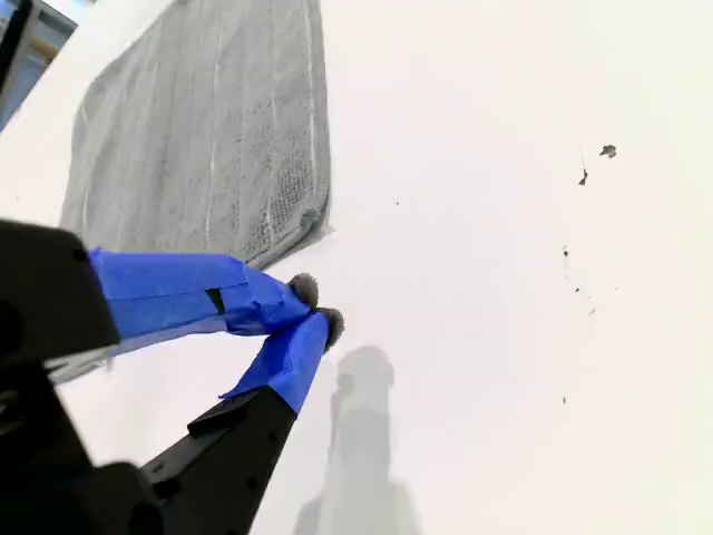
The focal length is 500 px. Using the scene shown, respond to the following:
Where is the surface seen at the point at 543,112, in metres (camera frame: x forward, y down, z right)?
(0.145, -0.044, 0.052)

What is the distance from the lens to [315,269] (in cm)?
18.8

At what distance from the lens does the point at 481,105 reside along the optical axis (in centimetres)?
16.0

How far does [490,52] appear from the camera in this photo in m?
0.166

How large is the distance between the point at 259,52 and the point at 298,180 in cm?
10.5

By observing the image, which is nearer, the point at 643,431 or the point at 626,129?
the point at 643,431

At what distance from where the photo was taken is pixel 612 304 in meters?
0.116

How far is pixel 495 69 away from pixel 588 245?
0.232 ft

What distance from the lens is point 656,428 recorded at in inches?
4.04

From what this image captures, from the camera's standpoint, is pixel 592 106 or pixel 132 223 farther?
pixel 132 223

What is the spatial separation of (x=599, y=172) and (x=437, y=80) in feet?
0.239

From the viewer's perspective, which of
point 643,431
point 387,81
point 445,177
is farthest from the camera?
point 387,81

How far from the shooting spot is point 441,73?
6.99 inches

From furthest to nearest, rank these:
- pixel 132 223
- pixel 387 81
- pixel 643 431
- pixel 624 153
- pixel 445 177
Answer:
pixel 132 223, pixel 387 81, pixel 445 177, pixel 624 153, pixel 643 431

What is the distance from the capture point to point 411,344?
0.487ft

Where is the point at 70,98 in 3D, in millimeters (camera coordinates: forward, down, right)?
(518, -173, -297)

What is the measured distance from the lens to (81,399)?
28.7 centimetres

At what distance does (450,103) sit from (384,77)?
0.040 metres

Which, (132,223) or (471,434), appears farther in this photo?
(132,223)

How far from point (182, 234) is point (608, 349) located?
212 mm

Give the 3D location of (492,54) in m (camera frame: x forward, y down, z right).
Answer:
(0.165, -0.069, 0.043)

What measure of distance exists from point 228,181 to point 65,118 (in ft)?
1.191

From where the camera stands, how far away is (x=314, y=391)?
0.168 metres
